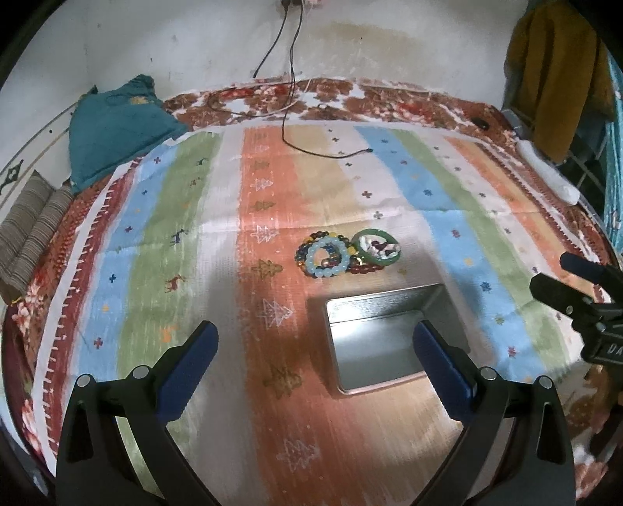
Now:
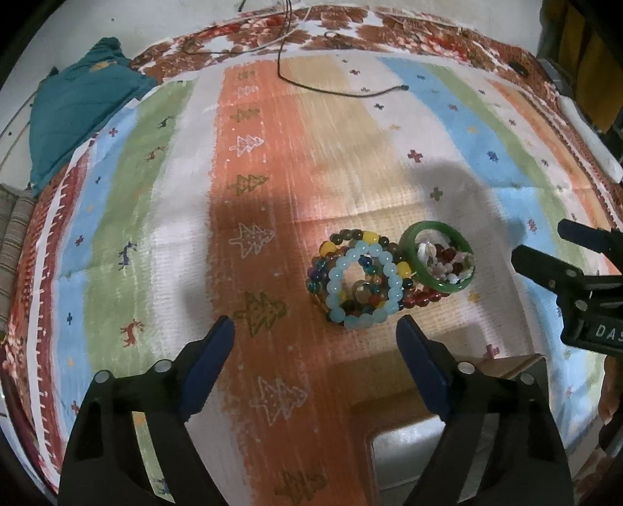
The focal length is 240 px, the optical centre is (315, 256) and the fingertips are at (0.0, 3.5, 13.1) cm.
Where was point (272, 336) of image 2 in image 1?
[273, 280]
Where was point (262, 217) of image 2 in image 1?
[271, 223]
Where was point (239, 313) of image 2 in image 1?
[254, 268]
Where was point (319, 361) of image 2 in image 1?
[300, 294]
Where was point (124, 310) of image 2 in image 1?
[170, 270]
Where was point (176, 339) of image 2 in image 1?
[209, 286]
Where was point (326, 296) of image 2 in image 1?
[305, 260]
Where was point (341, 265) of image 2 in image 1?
[314, 247]
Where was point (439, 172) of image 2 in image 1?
[382, 203]
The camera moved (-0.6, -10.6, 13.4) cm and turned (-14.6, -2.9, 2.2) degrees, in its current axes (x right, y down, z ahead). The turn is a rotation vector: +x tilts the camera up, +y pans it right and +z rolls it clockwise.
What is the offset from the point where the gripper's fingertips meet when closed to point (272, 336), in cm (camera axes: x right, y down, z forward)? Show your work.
Match in image 1: (273, 280)
Lens distortion: small
Corrected for the turn = (273, 280) rotated by (14.6, 2.9, -2.2) degrees = (285, 220)
Disparity in y = 220 - 336 = -116 px
Pixels from centre = 220 - 256 = -36 px
Depth = (focal length * move down - pixels from centre * move ahead) / disparity = (240 * (-10.6) - (-36) * 13.4) / (-116) = (-2544 - (-482.4)) / (-116) = -2061.6 / (-116) = 17.8 cm
Right of the camera ≈ -3.4 cm
Down from the camera ≈ 6.2 cm
Offset = (right, down, depth) - fingertips = (-3.4, 6.2, 17.8) - (0.0, 3.5, 13.1) = (-3.4, 2.7, 4.7) cm
Is that point where the fingertips would close? no
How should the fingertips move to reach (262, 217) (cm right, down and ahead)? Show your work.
Match in image 1: (271, 223)
Lens distortion: small
Corrected for the turn = (271, 223) rotated by (14.6, 2.9, -2.2) degrees = (278, 159)
Disparity in y = 159 - 217 = -58 px
Pixels from centre = 159 - 256 = -97 px
Depth = (focal length * move down - pixels from centre * move ahead) / disparity = (240 * (-10.6) - (-97) * 13.4) / (-58) = (-2544 - (-1299.8)) / (-58) = -1244.2 / (-58) = 21.5 cm
Right of the camera = (x - centre x) * depth / focal length = (262 - 315) * 21.5 / 240 = -4.7 cm
Down from the camera = (y - centre y) * depth / focal length = (217 - 256) * 21.5 / 240 = -3.5 cm
Offset = (right, down, depth) - fingertips = (-4.7, -3.5, 21.5) - (0.0, 3.5, 13.1) = (-4.7, -7.0, 8.4) cm
Is that point where the fingertips would close? no
